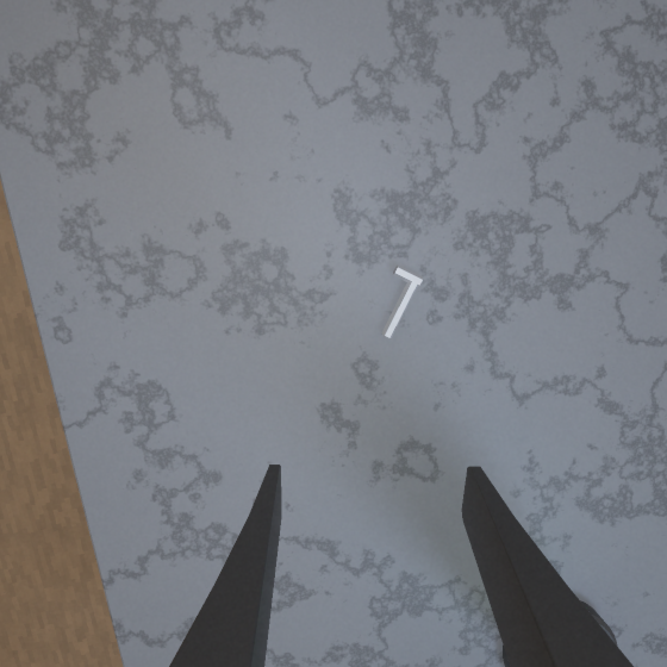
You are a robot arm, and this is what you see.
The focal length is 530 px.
The straight-line distance between the hex key @ x=403, y=300 and pixel x=209, y=581 is 10.1in.
The estimated depth of the hex key @ x=403, y=300 from the camera is 14.6in.
In this photo, of pixel x=16, y=409 and pixel x=432, y=460, the one closer to the camera is pixel x=432, y=460.
As the crow flies, pixel x=305, y=661 to pixel x=329, y=421 is 7.9in.
Along the camera's viewing axis, pixel x=209, y=581 is 15.8in out.
The range from the camera to pixel x=329, y=421 is 15.3in.
The distance from the camera to pixel x=310, y=113 is 13.8in.
